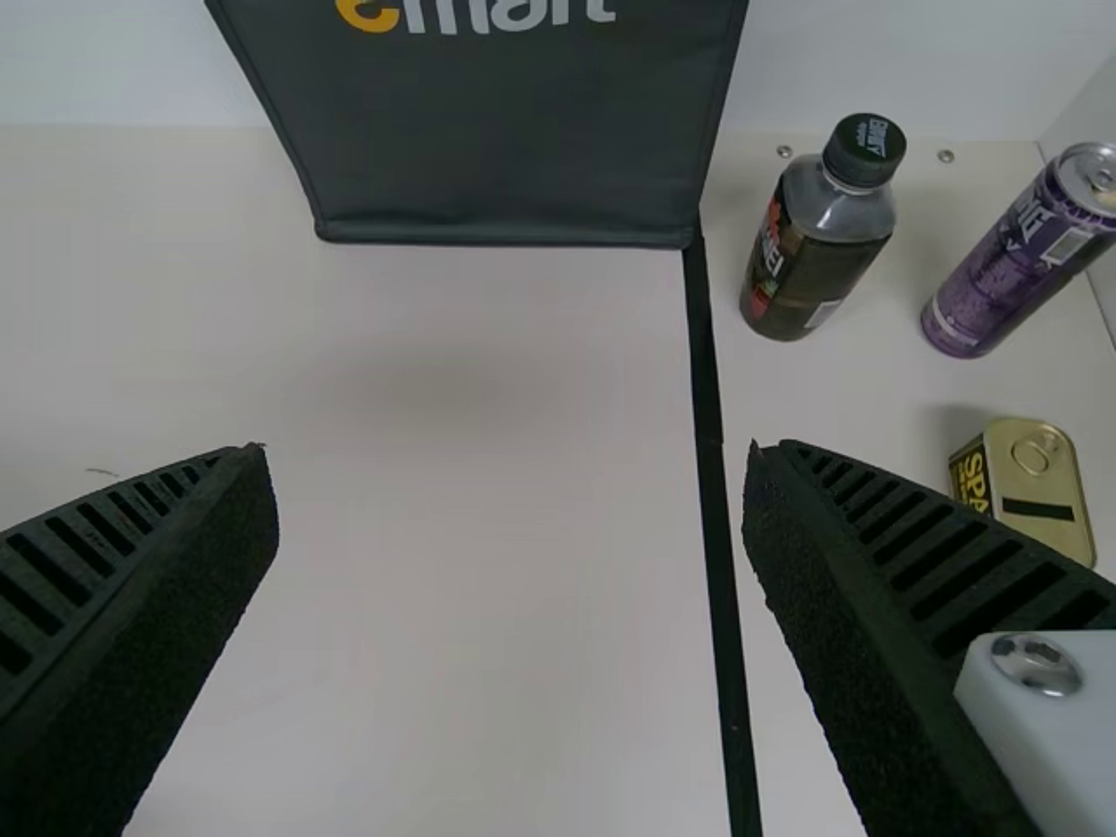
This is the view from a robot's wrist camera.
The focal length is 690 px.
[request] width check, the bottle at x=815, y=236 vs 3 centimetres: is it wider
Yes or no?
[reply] Yes.
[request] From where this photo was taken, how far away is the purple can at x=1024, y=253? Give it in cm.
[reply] Roughly 40.9 centimetres.
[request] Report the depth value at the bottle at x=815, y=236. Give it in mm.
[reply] Roughly 402 millimetres.
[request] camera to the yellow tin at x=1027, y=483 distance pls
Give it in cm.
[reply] Roughly 41.5 centimetres.
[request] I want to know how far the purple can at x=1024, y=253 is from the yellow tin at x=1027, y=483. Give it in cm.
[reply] Roughly 14.0 centimetres.
